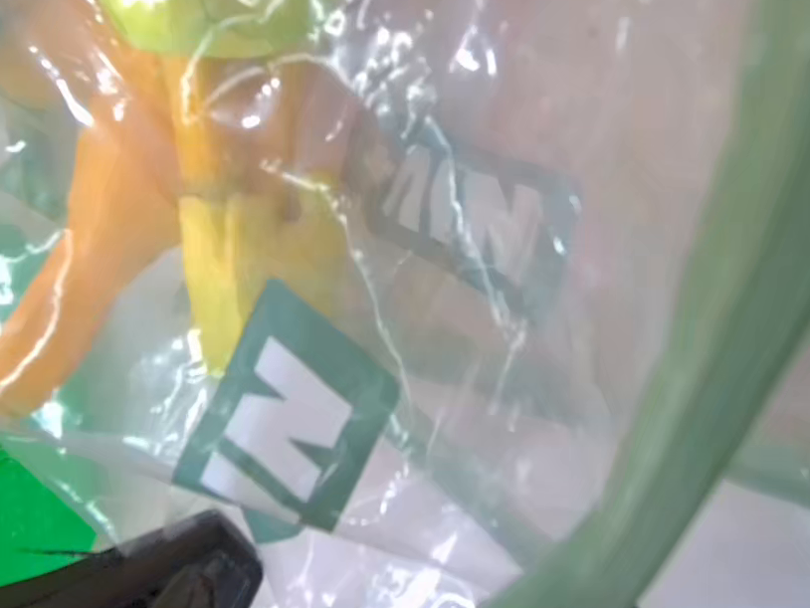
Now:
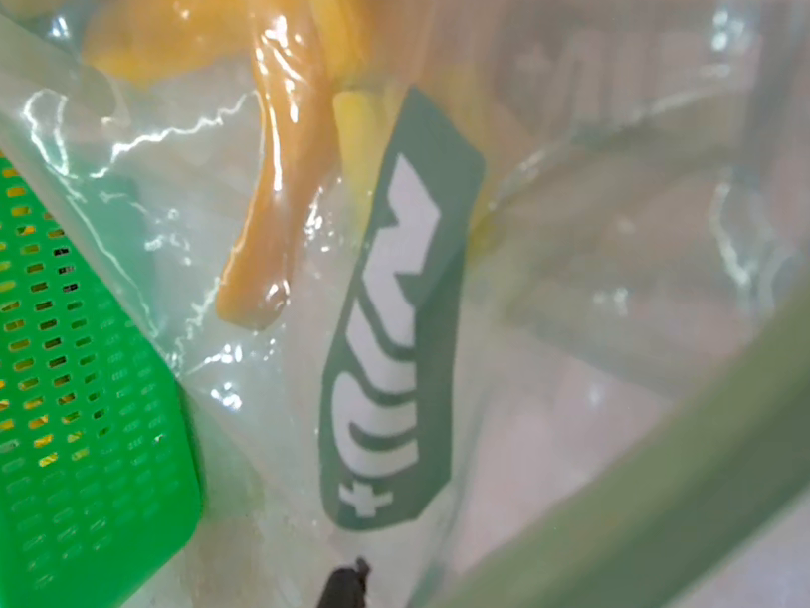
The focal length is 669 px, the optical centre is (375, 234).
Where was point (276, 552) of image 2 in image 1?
hidden
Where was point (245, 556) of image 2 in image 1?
hidden
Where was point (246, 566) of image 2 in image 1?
hidden
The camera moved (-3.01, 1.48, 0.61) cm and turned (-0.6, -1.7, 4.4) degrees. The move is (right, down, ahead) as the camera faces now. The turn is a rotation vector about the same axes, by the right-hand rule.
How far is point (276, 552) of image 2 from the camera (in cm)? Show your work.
Match in image 1: hidden, so can't triangulate
Depth by eye ≈ 28.5 cm
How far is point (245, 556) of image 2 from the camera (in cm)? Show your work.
Match in image 1: hidden, so can't triangulate
Depth by eye ≈ 30.4 cm
